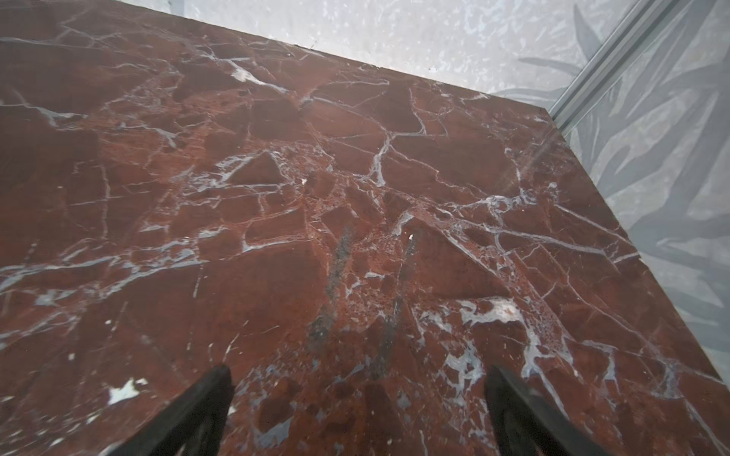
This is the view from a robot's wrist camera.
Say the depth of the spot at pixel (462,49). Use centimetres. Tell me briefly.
38.0 cm.
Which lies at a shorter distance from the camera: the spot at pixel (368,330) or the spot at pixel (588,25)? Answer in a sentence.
The spot at pixel (368,330) is the nearer one.
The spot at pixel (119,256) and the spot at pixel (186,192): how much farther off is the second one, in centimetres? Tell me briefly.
Around 3.5 cm, I think.
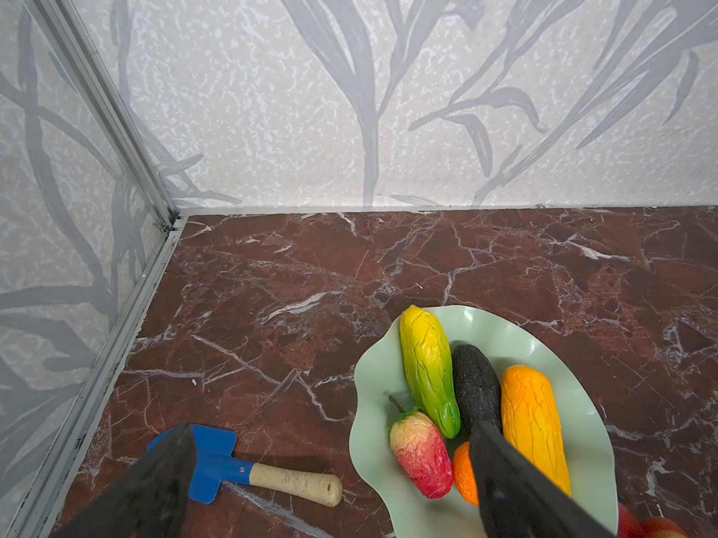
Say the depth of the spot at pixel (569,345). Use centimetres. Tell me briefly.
41.0 cm.
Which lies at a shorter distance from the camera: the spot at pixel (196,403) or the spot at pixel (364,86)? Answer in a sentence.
The spot at pixel (196,403) is the nearer one.
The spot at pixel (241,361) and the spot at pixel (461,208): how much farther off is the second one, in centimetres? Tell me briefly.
Around 21.2 cm, I think.
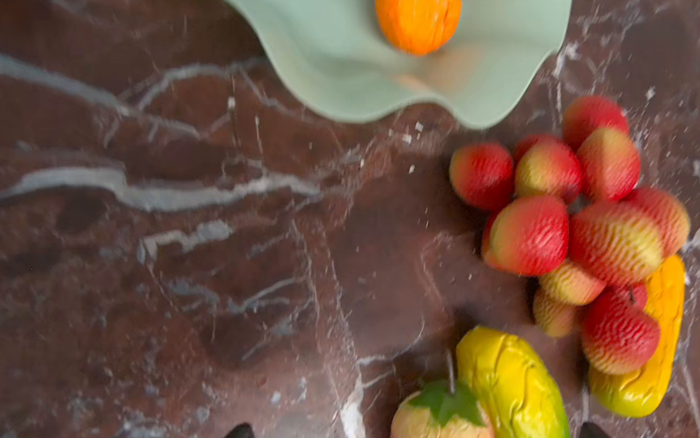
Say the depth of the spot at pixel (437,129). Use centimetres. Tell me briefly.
23.1 cm.
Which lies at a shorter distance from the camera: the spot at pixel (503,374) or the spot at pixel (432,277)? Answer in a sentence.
The spot at pixel (503,374) is the nearer one.
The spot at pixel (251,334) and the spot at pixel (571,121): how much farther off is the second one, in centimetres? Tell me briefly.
Around 3.5 cm, I think.
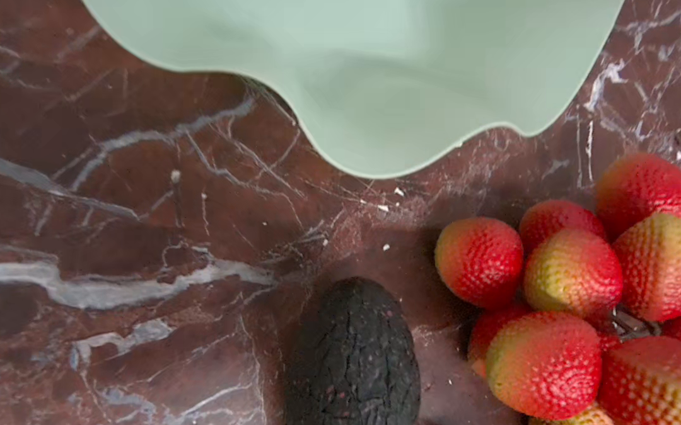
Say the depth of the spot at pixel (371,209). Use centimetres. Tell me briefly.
20.1 cm.
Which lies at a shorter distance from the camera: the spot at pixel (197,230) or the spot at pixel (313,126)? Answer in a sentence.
The spot at pixel (313,126) is the nearer one.
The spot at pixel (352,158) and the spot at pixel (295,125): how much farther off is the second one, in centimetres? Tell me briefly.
Around 5.4 cm, I think.
